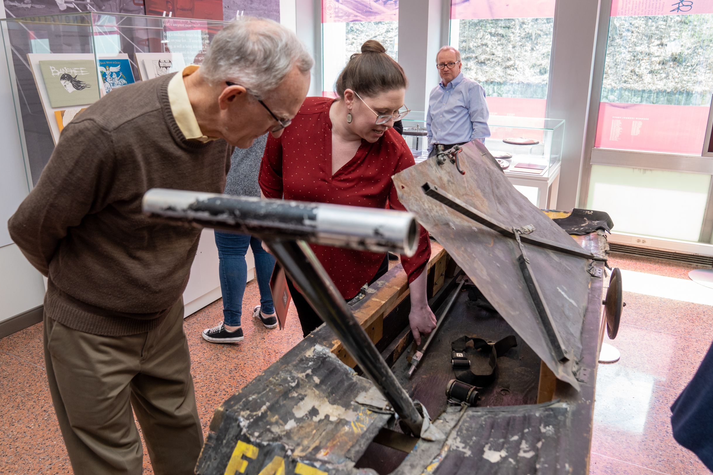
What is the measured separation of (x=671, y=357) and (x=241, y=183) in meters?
2.65

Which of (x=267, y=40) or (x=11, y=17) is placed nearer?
(x=267, y=40)

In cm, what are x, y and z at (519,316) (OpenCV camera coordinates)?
(41, 20, 131)

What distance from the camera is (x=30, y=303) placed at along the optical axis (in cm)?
332

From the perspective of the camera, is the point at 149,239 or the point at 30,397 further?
the point at 30,397

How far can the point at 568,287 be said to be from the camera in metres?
1.68

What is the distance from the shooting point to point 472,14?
5304 mm

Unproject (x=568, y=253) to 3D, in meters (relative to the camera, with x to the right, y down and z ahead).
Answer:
(0.78, 0.06, 1.95)

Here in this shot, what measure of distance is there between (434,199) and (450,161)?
29cm

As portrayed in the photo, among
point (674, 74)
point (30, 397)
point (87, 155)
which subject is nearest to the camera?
point (87, 155)

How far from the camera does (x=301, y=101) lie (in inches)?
48.2

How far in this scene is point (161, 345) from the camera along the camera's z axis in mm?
1474

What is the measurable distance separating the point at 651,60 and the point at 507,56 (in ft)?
4.13

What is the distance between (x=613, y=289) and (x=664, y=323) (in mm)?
1917

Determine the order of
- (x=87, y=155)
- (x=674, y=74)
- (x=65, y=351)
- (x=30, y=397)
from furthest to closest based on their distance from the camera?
(x=674, y=74) → (x=30, y=397) → (x=65, y=351) → (x=87, y=155)

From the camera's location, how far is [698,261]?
15.1ft

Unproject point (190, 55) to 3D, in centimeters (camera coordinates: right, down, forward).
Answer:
(-111, -121, 346)

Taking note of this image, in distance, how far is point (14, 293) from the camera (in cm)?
322

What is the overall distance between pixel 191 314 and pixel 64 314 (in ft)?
7.63

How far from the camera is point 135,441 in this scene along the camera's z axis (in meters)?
1.46

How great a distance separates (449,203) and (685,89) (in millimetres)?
4077

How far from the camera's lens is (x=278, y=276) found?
1343mm

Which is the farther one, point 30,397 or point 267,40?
point 30,397
